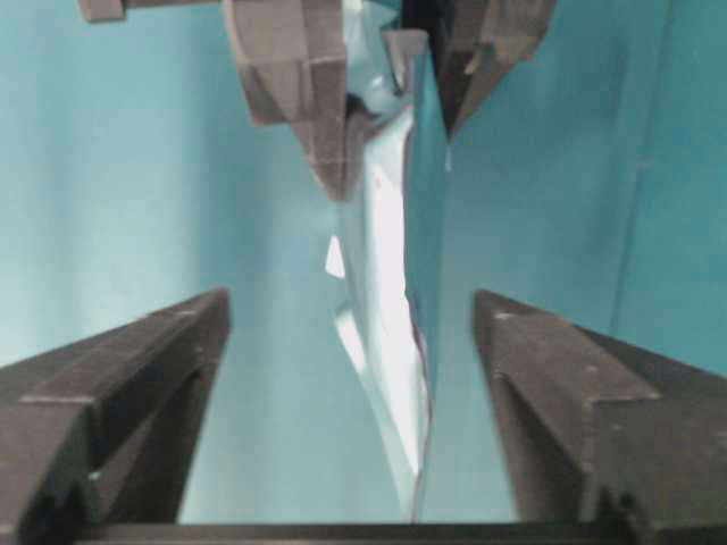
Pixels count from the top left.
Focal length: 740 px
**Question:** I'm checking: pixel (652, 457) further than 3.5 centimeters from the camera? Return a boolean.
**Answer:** true

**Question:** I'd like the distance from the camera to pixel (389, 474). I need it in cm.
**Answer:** Pixel (389, 474) sits about 34.9 centimeters away.

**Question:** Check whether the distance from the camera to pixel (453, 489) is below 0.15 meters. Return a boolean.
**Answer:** false

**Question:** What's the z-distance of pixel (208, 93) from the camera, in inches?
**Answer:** Roughly 10.9 inches.

